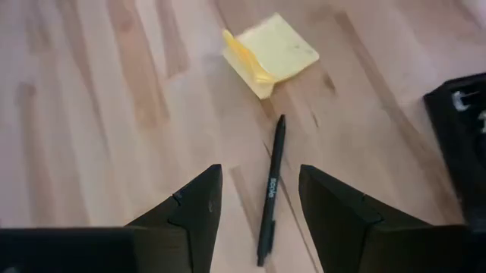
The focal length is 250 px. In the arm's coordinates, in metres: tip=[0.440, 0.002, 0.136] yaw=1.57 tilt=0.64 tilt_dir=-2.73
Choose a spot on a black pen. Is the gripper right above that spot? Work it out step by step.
Black pen: pixel (270, 189)
Where the gripper would land: (293, 183)
Offset right in the image ≈ -0.021 m
Offset up in the image ≈ -0.006 m
Image right, in the arm's axes = (cos(yaw), sin(yaw)) = (cos(1.57), sin(1.57)) = (0.001, 1.000)
Image up, in the arm's axes = (-sin(yaw), cos(yaw)) = (-1.000, 0.001)
Move = offset right * image right + offset up * image up = -0.021 * (0.001, 1.000) + (-0.006) * (-1.000, 0.001) = (0.006, -0.021) m
Goal = tip + move = (0.440, 0.002) + (0.006, -0.021) = (0.446, -0.019) m
Distance to move = sqrt(0.006^2 + (-0.021)^2) = 0.022 m
Lined up (within 0.02 m)? 0.022 >= 0.02, so no
